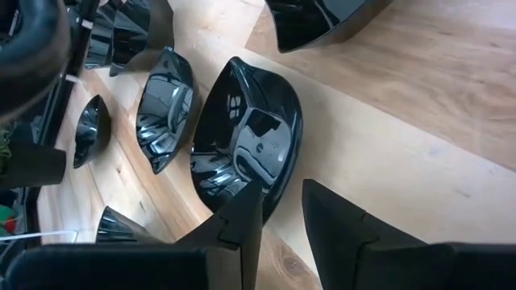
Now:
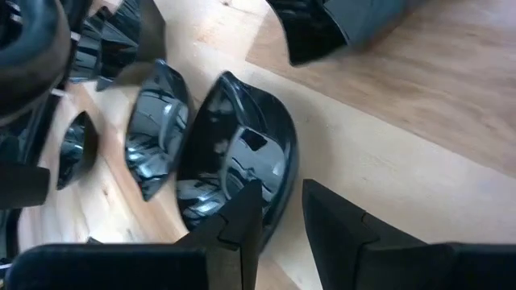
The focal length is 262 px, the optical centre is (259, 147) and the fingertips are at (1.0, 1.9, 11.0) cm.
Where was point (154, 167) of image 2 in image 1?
[165, 144]
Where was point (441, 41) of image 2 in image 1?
[408, 31]
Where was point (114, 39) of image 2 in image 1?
[126, 27]
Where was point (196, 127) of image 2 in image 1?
[207, 106]
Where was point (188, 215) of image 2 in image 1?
[205, 185]
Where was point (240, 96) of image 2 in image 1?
[247, 78]
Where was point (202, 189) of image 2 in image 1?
[217, 163]
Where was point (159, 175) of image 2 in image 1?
[169, 152]
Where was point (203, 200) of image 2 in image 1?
[218, 173]
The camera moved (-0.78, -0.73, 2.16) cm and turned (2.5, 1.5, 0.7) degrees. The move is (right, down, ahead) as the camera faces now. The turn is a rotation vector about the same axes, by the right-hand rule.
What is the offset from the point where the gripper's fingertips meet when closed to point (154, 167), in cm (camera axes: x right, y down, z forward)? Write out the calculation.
Same point in image 1: (165, 144)
Lens distortion: small, but the shift is too small to rely on once the turn is undone
Estimated depth ≈ 19.6 cm
Right of the camera = (x - centre x) * depth / focal length = (154 - 259) * 19.6 / 262 = -7.9 cm
Down from the camera = (y - centre y) * depth / focal length = (167 - 147) * 19.6 / 262 = 1.5 cm
From the fingertips = (right, down, depth) - fingertips = (-7.9, 1.5, 19.6) - (1.0, 1.9, 11.0) = (-8.9, -0.4, 8.6) cm
Would the fingertips close on that exact spot? no
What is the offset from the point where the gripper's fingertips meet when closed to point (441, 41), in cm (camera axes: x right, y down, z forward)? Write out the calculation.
Same point in image 1: (408, 31)
Lens distortion: small
Corrected for the turn = (408, 31) rotated by (-2.5, -1.5, -0.7) degrees = (395, 44)
Disparity in x = 395 - 441 = -46 px
Pixels from centre = 395 - 259 = 136 px
Depth = (focal length * move right - pixels from centre * move ahead) / disparity = (262 * (-0.78) - 136 * 2.16) / (-46) = (-204.36 - 293.76) / (-46) = -498.12 / (-46) = 10.8 cm
Right of the camera = (x - centre x) * depth / focal length = (441 - 259) * 10.8 / 262 = 7.5 cm
Down from the camera = (y - centre y) * depth / focal length = (41 - 147) * 10.8 / 262 = -4.4 cm
From the fingertips = (right, down, depth) - fingertips = (7.5, -4.4, 10.8) - (1.0, 1.9, 11.0) = (6.5, -6.3, -0.2) cm
Would the fingertips close on that exact spot? no
